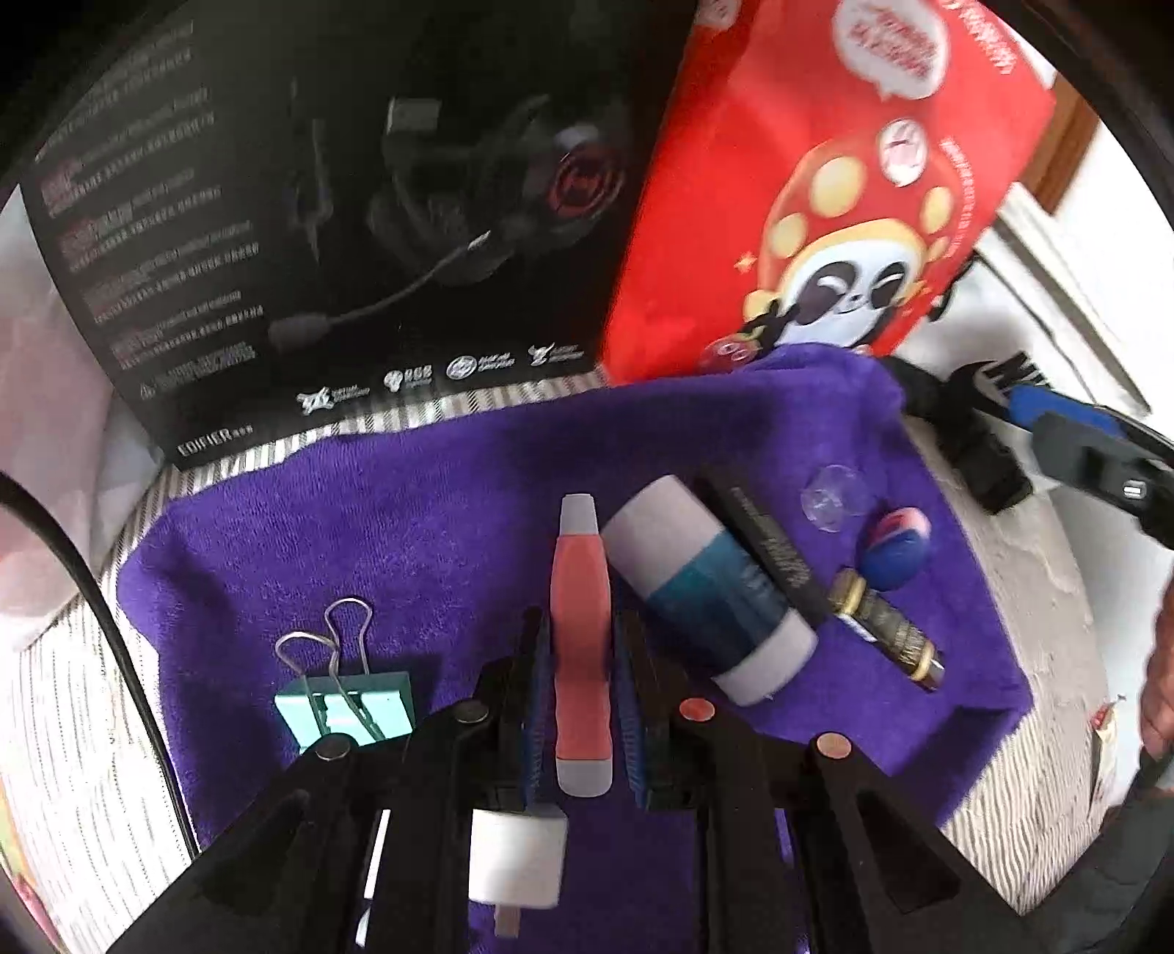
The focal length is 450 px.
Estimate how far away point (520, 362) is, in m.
0.186
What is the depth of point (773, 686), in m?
0.123
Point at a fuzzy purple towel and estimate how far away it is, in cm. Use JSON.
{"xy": [441, 514], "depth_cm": 15.0}
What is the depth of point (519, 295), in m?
0.154
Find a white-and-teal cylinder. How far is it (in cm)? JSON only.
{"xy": [704, 587], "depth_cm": 13.1}
